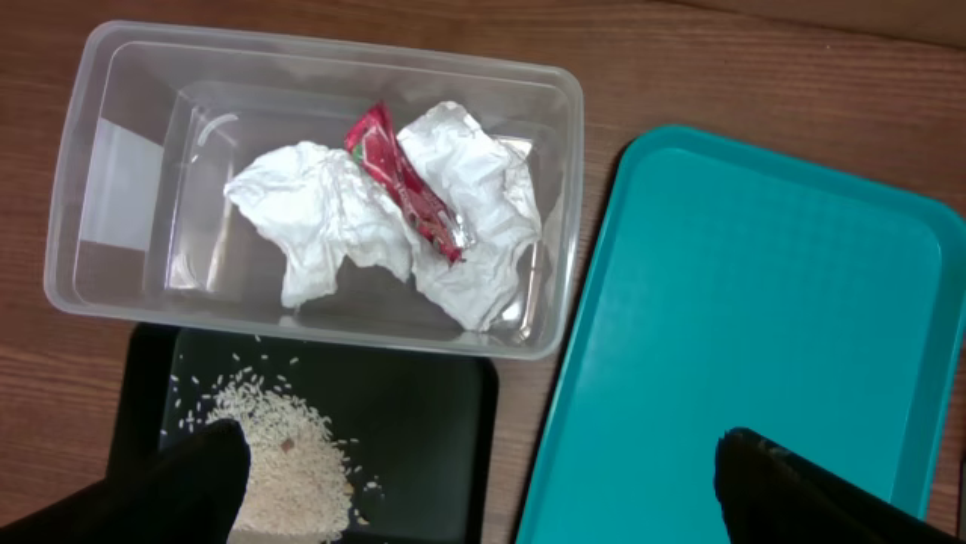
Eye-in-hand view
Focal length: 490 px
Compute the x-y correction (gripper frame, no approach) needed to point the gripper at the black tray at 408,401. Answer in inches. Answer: left 2.4 in, then down 7.6 in
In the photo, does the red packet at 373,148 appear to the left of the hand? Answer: yes
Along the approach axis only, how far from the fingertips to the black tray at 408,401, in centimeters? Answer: 23.7 cm
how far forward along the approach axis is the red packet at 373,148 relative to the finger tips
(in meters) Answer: 0.299 m
